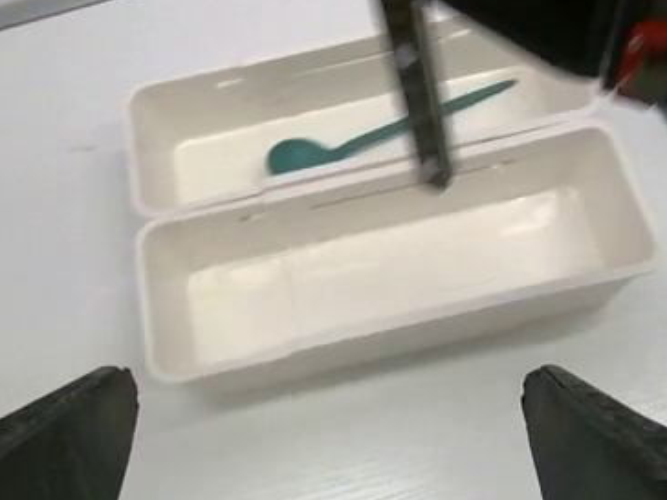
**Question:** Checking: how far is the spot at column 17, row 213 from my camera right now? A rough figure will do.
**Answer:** About 488 mm.

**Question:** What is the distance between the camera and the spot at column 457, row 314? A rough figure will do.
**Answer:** About 368 mm.

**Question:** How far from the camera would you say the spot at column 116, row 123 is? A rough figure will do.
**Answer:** About 512 mm.

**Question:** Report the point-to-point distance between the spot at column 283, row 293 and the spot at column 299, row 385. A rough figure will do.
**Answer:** About 58 mm.

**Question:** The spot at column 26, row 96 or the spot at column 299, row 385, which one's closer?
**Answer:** The spot at column 299, row 385.

